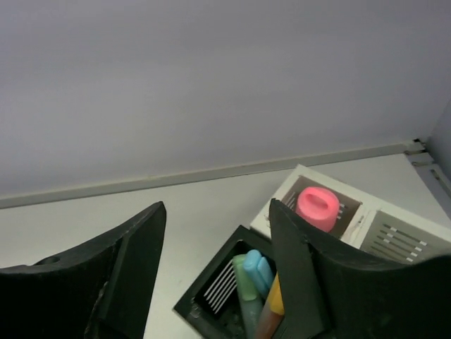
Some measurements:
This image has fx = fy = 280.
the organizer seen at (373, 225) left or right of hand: Right
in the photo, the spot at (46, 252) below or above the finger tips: Below
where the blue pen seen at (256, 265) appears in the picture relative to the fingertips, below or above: Below
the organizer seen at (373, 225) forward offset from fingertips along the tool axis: 2.6 inches
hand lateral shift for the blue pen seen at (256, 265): Right: 1.3 inches
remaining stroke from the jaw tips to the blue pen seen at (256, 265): 0.7 inches
